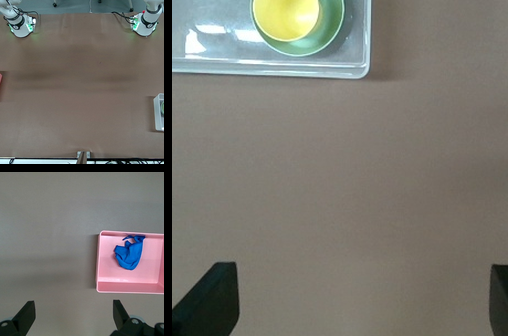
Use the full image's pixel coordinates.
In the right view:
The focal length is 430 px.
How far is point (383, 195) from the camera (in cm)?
61.6
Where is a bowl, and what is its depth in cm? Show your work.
Location: (328, 24)
Endpoints: (250, 7), (343, 7)
Size in the image = 343 - 250 = 93 px
Physical size ~ 11.0 cm
Distance = focal length * physical size / size in the image = 430 * 11.0 / 93 = 50.9 cm
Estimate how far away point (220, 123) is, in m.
0.609
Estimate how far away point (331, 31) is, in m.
0.531
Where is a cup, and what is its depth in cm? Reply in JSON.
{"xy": [285, 7], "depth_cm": 50.8}
